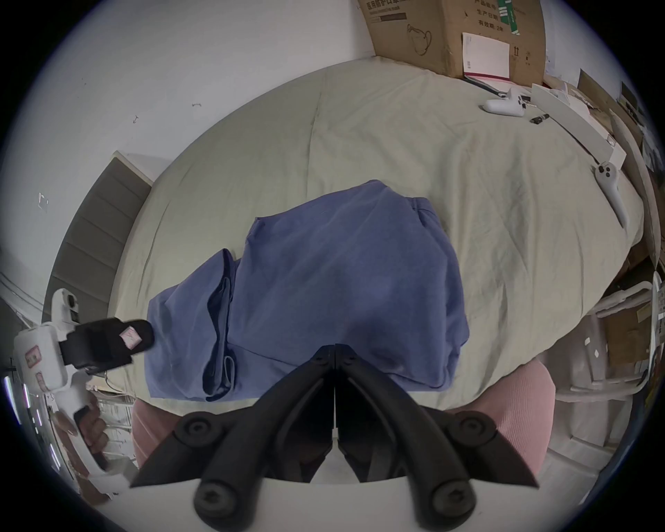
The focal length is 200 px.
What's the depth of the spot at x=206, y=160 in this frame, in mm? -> Its depth is about 460 millimetres.
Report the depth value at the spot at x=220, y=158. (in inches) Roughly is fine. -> I'd estimate 16 inches.
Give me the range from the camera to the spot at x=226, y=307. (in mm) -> About 191 millimetres.
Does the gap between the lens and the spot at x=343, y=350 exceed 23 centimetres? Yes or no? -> no
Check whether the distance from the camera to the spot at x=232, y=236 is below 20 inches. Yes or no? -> yes
